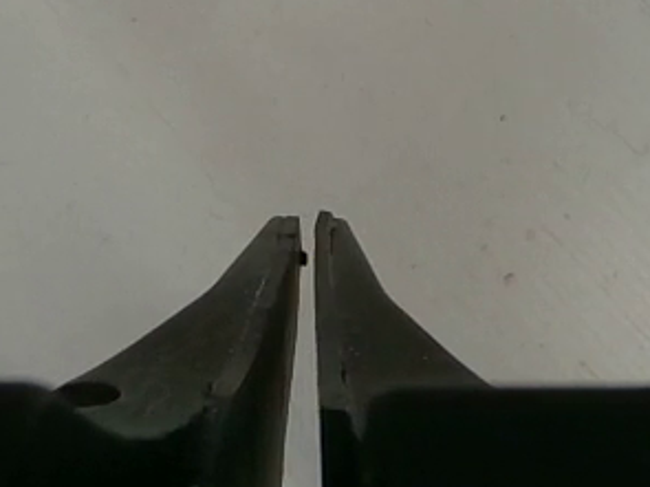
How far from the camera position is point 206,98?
241mm

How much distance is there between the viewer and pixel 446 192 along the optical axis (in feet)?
0.732

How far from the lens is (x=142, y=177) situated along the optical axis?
241 millimetres

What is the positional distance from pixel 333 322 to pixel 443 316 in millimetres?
123

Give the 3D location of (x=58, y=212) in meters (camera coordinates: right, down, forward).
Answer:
(-0.075, -0.009, 0.244)

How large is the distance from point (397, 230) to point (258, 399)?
0.150 m

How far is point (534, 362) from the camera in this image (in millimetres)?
213

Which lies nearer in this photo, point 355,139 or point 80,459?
point 80,459

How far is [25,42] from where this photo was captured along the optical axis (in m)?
0.255

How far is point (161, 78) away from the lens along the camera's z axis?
24.4cm

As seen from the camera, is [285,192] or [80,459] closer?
[80,459]

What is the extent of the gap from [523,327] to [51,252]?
0.423ft

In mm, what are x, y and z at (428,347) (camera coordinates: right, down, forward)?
(11, 11, 93)

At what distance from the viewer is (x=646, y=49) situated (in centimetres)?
21.8

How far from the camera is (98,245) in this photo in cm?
24.0

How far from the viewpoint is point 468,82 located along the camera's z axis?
0.226 meters

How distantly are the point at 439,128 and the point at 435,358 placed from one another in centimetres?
14.3

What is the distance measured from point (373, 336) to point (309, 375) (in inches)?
0.52

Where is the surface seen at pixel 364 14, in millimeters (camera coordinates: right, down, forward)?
(11, -64, 235)

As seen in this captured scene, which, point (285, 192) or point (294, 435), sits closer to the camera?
point (294, 435)

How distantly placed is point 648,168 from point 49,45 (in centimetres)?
17.3
